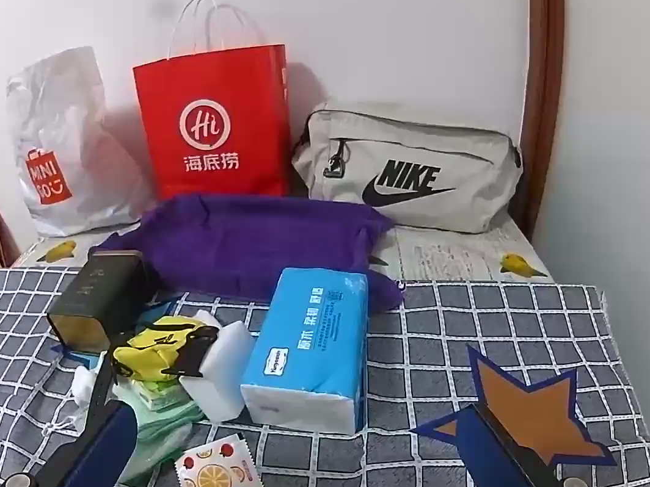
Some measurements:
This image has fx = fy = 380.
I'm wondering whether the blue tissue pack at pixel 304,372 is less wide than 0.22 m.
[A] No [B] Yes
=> [B]
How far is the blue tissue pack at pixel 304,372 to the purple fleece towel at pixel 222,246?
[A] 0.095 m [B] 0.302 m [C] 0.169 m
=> [B]
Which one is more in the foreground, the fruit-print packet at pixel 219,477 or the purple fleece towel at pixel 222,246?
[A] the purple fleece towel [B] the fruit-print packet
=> [B]
